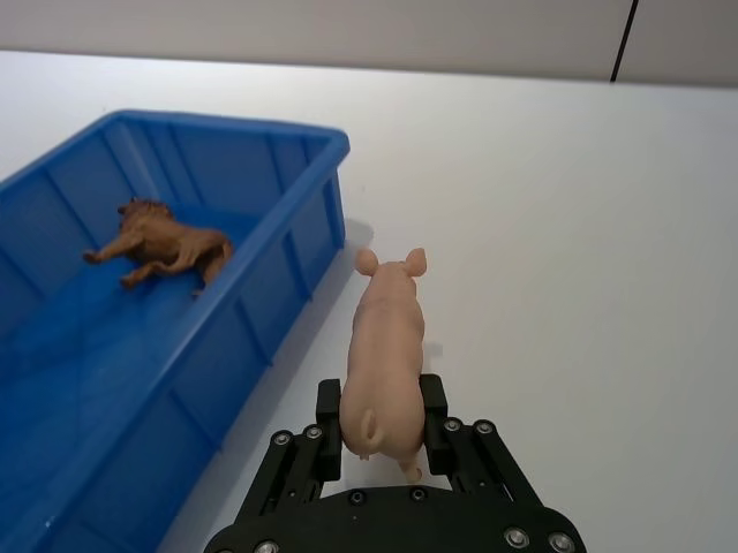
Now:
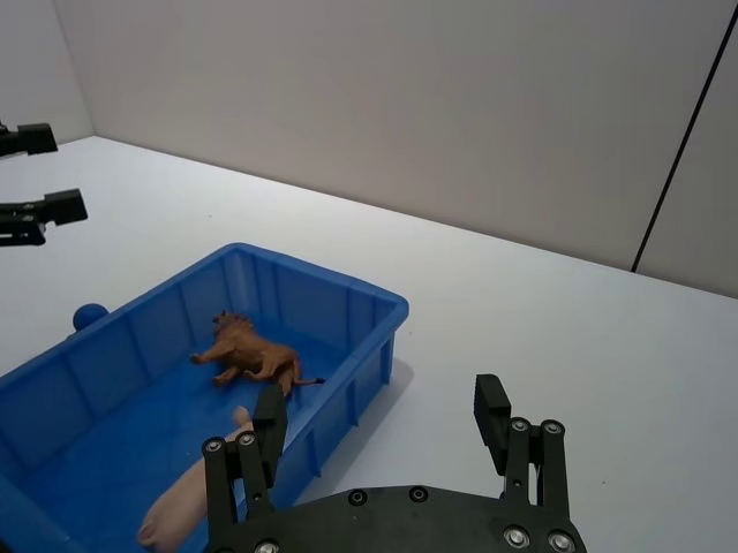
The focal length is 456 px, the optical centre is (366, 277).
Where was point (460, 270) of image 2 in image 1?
[413, 114]
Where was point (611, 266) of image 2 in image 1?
[587, 80]
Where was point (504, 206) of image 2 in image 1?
[454, 32]
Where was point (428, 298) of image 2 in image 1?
[379, 150]
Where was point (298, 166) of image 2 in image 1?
[202, 33]
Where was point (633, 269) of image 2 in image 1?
[613, 78]
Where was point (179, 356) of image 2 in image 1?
[78, 265]
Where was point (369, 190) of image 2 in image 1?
[293, 46]
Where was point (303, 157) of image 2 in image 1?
[206, 19]
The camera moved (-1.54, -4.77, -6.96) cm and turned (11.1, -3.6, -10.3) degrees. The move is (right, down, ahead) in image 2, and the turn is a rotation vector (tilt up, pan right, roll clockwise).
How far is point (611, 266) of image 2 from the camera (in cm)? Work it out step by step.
In image 1: (587, 80)
Lens distortion: small
With the camera's turn undone = (587, 80) rotated by (-11.1, 3.6, 10.3) degrees = (634, 216)
Shift in y = 216 - 266 = -50 px
Pixels from centre = 216 - 277 = -61 px
Depth = (focal length * move down - pixels from centre * move ahead) / shift = (456 * (-4.77) - (-61) * (-6.96)) / (-50) = (-2175.12 - 424.56) / (-50) = -2599.68 / (-50) = 52.0 cm
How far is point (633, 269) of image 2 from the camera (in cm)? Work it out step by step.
In image 1: (613, 78)
Lens distortion: small
With the camera's turn undone = (613, 78) rotated by (-11.1, 3.6, 10.3) degrees = (660, 218)
Shift in y = 218 - 269 = -51 px
Pixels from centre = 218 - 277 = -59 px
Depth = (focal length * move down - pixels from centre * move ahead) / shift = (456 * (-4.77) - (-59) * (-6.96)) / (-51) = (-2175.12 - 410.64) / (-51) = -2585.76 / (-51) = 50.7 cm
